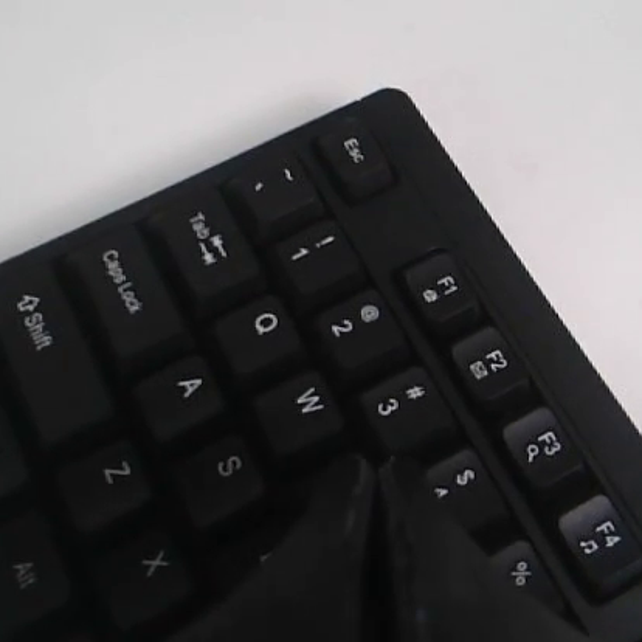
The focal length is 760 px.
Operator: How far away from the fingertips is the keyboard at column 179, row 318 (mm)? A rough figure will do. Return JSON.
Robot: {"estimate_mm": 66}
